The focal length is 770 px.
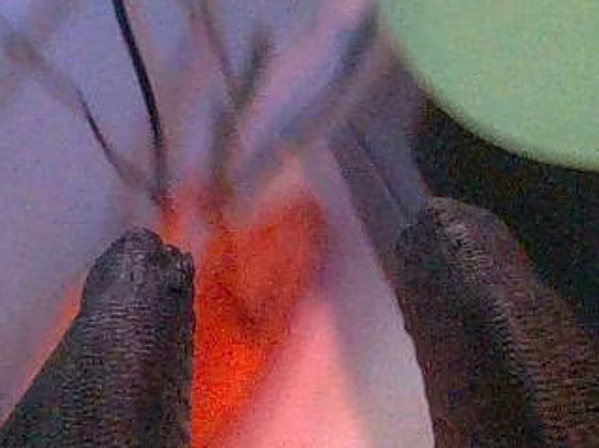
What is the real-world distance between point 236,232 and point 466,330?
0.329 meters

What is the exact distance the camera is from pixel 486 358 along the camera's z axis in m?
0.076

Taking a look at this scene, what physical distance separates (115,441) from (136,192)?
51.5 cm

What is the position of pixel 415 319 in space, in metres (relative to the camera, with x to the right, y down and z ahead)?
(0.015, 0.012, 0.099)

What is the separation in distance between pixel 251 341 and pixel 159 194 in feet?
0.694

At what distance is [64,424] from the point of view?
0.064 metres

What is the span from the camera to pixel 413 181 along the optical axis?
39.9 cm

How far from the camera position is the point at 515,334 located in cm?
7.3

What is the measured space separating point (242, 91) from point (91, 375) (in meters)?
0.503

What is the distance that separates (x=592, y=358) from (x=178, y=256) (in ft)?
0.161

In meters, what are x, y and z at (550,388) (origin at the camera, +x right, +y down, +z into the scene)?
(0.022, 0.014, 0.067)

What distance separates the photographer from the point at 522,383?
0.226ft

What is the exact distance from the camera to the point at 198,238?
18.33 inches

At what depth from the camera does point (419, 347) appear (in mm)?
97

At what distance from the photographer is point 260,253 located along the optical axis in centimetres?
41.7

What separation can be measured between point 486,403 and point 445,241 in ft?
0.075

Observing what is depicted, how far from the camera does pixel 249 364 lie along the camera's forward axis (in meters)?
0.385

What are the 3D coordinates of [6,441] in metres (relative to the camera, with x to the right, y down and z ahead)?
(-0.026, 0.019, 0.064)
